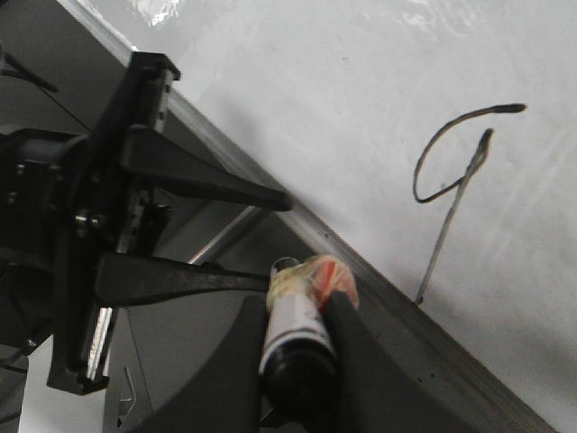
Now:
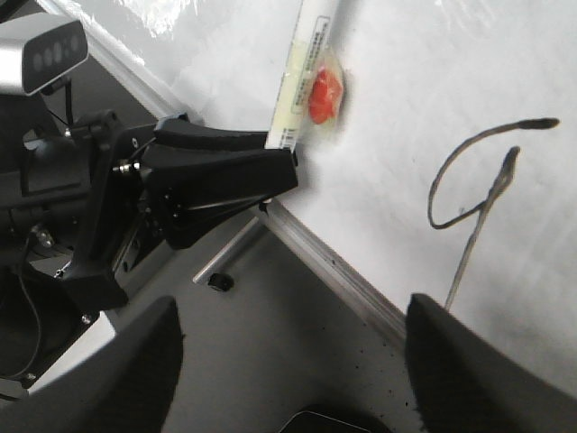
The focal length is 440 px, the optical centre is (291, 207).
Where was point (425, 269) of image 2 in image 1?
[409, 240]
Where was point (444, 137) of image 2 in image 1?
[429, 120]
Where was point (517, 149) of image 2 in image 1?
[491, 130]
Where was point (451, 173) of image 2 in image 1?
[434, 153]
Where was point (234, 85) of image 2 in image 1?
[237, 71]
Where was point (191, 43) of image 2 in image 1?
[195, 30]
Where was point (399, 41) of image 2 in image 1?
[391, 33]
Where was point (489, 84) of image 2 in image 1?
[468, 73]
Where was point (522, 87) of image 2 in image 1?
[496, 75]
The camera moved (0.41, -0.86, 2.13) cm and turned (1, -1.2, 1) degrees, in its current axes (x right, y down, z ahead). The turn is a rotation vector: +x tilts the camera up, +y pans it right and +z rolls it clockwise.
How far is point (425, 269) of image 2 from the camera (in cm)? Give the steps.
In image 1: (409, 240)
Lens distortion: small
Without the rotation = (409, 240) rotated by (-1, 1.2, -1) degrees = (420, 246)
Disparity in y = 246 - 269 = -23 px
Pixels from centre = 246 - 207 = 39 px
Depth = (focal length × move down - pixels from centre × move ahead) / disparity = (440 × (-0.86) - 39 × 2.13) / (-23) = (-378.4 - 83.07) / (-23) = -461.47 / (-23) = 20.1 cm
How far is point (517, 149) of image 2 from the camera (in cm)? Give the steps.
In image 1: (491, 130)
Lens distortion: small
Without the rotation = (491, 130) rotated by (-1, 1.2, -1) degrees = (500, 134)
Disparity in x = 500 - 517 = -17 px
Pixels from centre = 500 - 291 = 209 px
Depth = (focal length × move right - pixels from centre × move ahead) / disparity = (440 × 0.41 - 209 × 2.13) / (-17) = (180.4 - 445.17) / (-17) = -264.77 / (-17) = 15.6 cm
